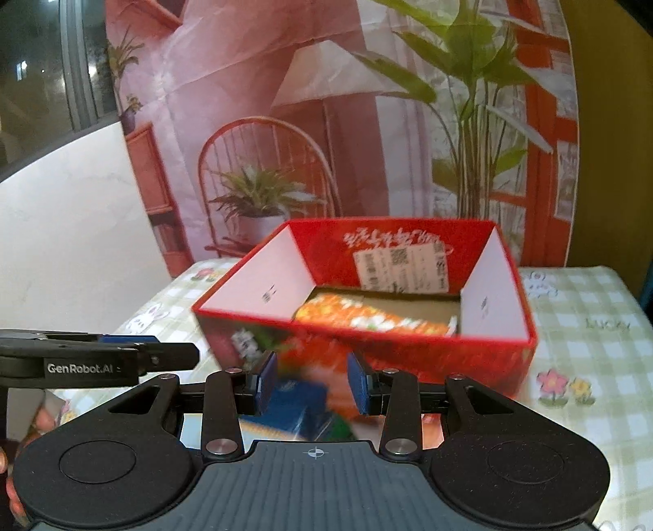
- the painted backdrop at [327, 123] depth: 57 cm
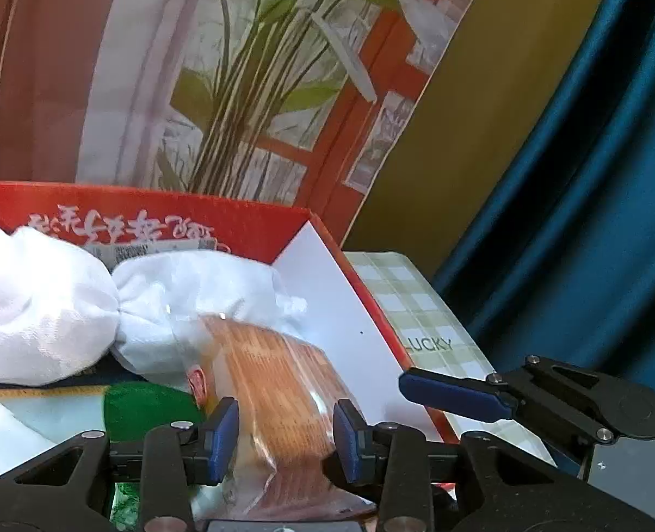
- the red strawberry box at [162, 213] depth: 26 cm
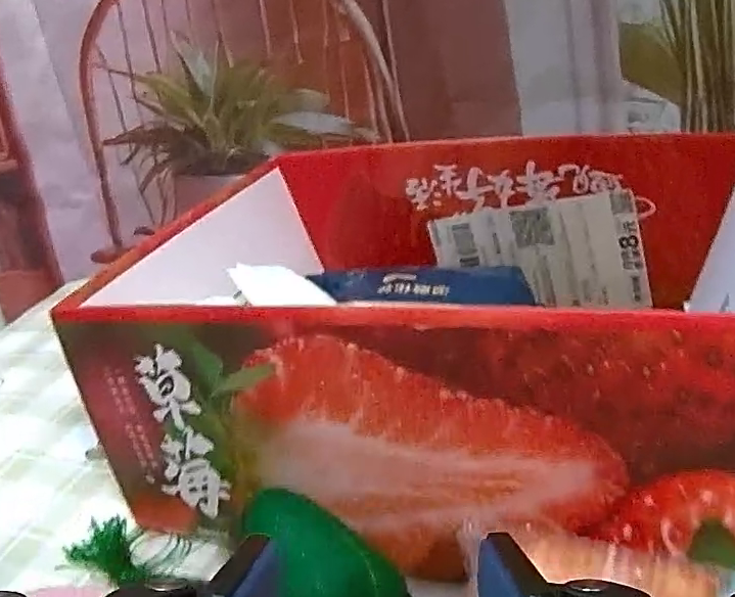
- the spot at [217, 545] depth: 36 cm
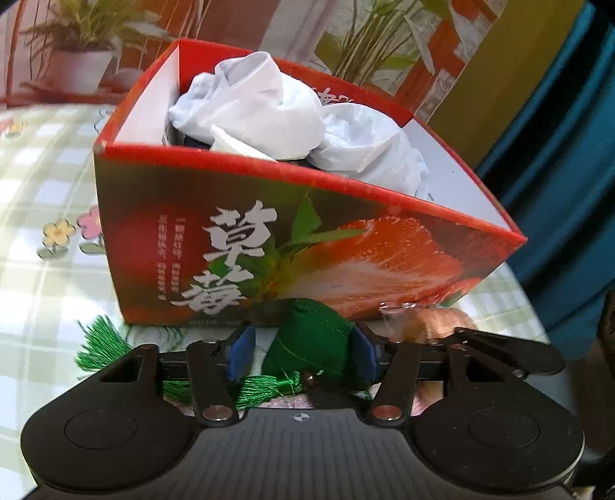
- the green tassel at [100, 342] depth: 12 cm
